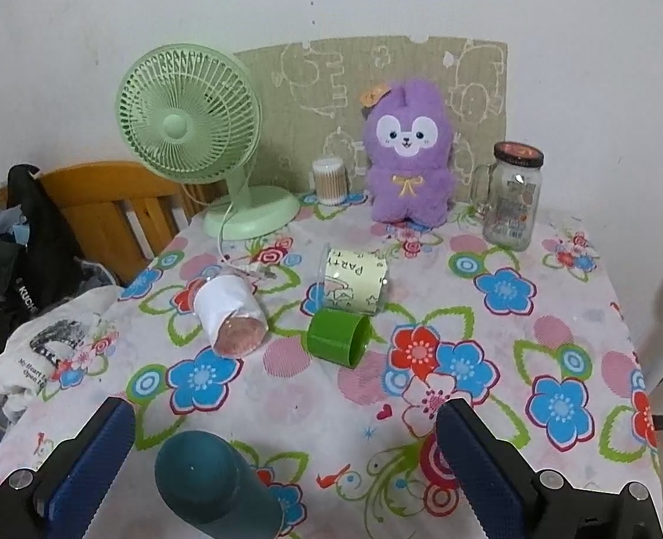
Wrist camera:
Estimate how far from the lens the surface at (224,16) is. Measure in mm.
505 millimetres
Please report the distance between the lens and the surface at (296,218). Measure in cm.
61 centimetres
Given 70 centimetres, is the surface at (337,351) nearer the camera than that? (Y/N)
Y
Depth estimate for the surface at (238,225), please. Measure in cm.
58 centimetres
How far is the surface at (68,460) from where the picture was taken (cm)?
6 centimetres
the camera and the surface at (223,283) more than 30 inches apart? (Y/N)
N
